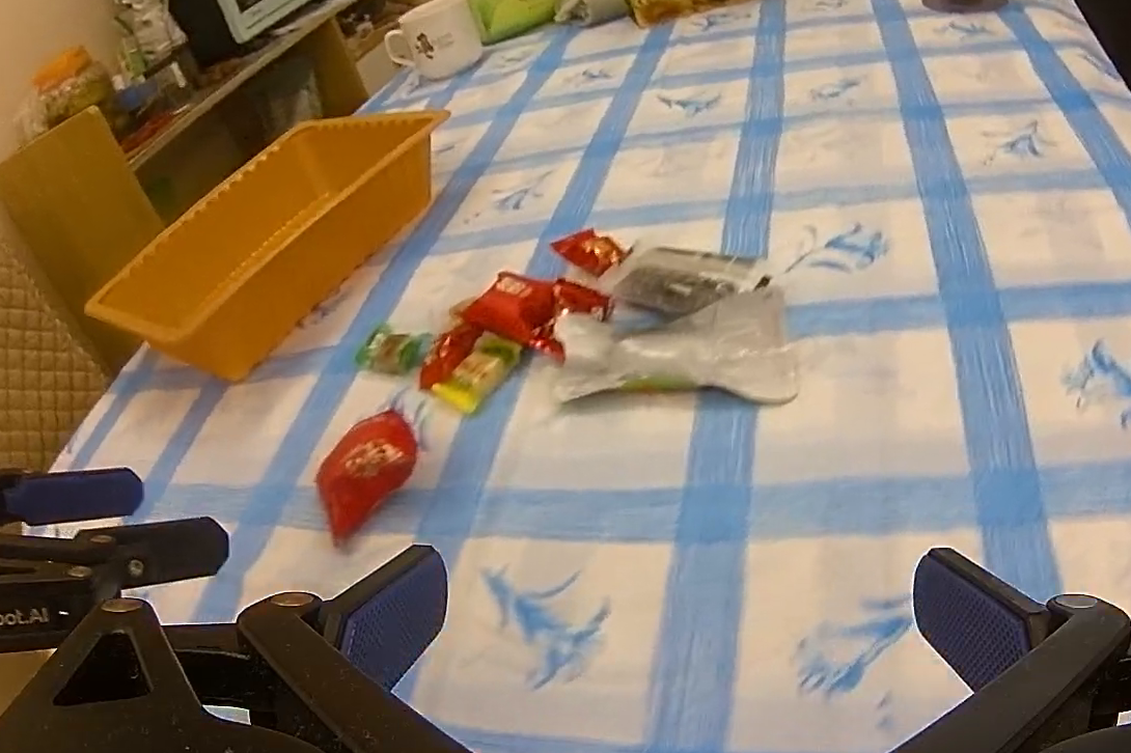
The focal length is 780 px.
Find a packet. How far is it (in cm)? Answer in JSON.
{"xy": [730, 347], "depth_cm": 34.8}
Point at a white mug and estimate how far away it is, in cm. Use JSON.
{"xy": [436, 38], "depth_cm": 78.2}
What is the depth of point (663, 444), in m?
0.336
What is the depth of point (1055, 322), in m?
0.334
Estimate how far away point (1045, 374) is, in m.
0.313
